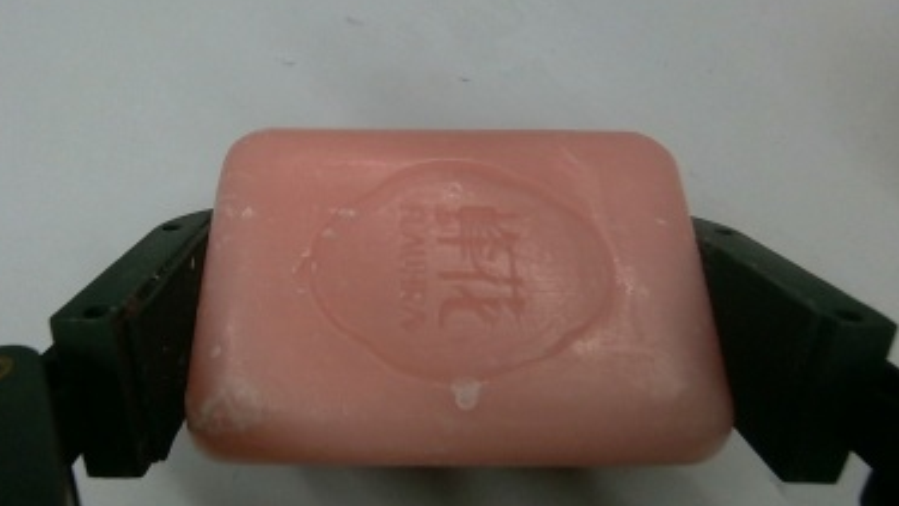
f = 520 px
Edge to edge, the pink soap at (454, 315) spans 4.8 centimetres.
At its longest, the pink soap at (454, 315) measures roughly 7.3 centimetres.
